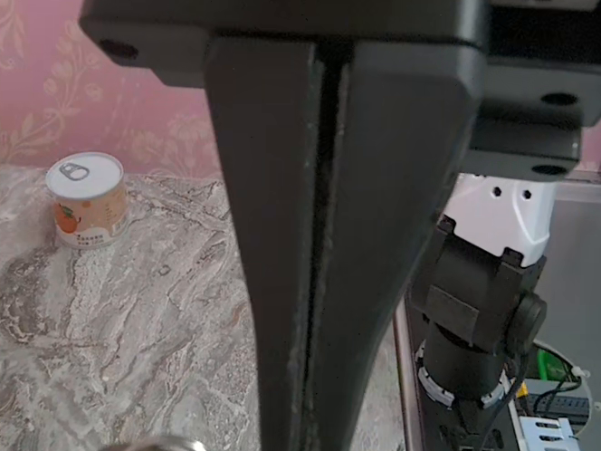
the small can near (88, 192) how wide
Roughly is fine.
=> 0.07 m
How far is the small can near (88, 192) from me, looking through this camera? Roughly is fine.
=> 0.60 m
